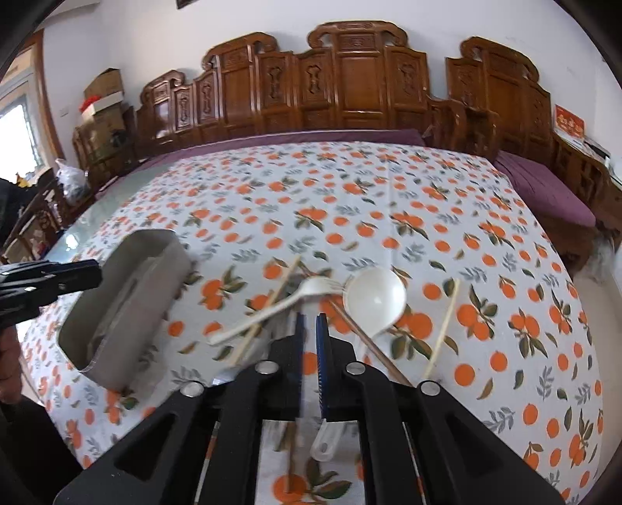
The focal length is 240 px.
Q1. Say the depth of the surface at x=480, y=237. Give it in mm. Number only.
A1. 271

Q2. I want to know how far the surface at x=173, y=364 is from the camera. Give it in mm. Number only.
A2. 194

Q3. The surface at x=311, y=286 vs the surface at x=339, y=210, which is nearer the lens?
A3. surface at x=311, y=286

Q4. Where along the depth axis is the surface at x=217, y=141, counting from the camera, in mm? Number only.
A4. 1315

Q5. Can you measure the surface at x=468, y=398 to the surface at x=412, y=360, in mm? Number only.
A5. 64

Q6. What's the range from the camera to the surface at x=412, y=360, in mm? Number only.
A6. 178

